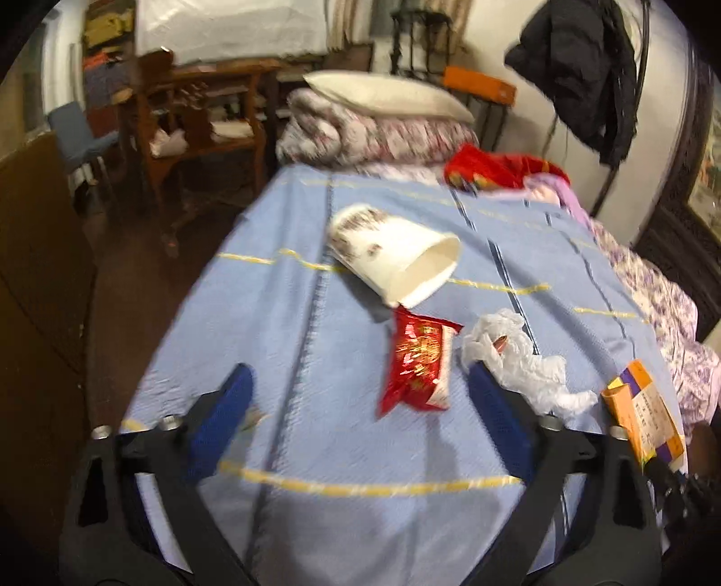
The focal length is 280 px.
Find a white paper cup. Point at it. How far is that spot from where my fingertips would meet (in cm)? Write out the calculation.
Where the fingertips would meet: pixel (361, 360), depth ≈ 13.1 cm
White paper cup: pixel (392, 257), depth ≈ 17.2 cm
Forward = object depth − fingertip depth = 17.2 − 13.1 = 4.1 cm
Right of the fingertips ≈ 1.9 cm
Down from the fingertips ≈ -5.4 cm
Straight-line distance = √(forward² + right² + down²) = √(4.1² + 1.9² + (-5.4)²) = 7.0 cm
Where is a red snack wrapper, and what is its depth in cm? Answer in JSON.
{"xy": [416, 360], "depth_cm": 14.0}
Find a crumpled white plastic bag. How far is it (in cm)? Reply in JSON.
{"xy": [519, 360], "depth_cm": 13.5}
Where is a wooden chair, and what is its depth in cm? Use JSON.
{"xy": [203, 126], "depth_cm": 64.8}
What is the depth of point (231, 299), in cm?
18.6
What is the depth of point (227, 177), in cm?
141.7
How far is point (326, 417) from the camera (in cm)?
13.6
